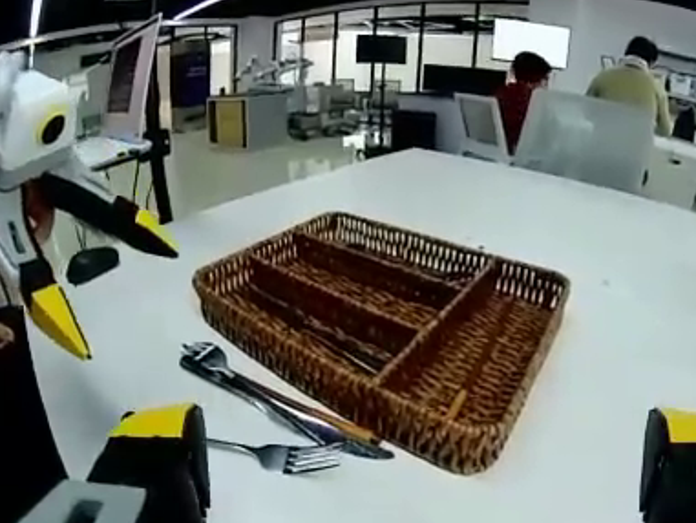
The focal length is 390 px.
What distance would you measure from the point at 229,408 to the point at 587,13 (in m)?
5.584

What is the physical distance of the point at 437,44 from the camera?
5.102 m

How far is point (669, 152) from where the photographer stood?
195.3 cm

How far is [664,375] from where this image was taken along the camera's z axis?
30.6 centimetres

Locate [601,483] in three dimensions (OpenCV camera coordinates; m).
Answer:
(0.181, 0.175, 0.209)

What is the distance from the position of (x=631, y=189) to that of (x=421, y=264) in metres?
0.913

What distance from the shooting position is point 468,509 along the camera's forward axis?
214mm

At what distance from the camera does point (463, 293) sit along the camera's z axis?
378 mm

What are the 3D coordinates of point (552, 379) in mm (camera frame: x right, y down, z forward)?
(196, 120, 329)

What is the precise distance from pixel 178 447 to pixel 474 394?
28.0cm

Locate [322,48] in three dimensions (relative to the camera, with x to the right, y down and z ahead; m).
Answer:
(-0.543, -3.463, 5.656)

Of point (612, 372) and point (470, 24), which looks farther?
point (470, 24)

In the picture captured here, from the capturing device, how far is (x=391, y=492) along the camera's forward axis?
0.233 meters

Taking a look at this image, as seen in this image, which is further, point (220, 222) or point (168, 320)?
point (220, 222)

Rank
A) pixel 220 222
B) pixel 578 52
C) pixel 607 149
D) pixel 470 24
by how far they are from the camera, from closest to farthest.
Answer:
pixel 220 222 → pixel 607 149 → pixel 578 52 → pixel 470 24

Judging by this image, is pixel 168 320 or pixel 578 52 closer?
pixel 168 320

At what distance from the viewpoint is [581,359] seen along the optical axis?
35.4 cm

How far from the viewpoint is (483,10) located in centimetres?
455.8

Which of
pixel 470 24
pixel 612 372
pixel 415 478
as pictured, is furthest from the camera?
pixel 470 24

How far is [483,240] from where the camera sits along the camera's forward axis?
1.975 ft

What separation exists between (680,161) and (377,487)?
9.941ft

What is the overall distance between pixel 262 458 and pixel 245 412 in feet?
0.175

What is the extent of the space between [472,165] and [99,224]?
1053 millimetres
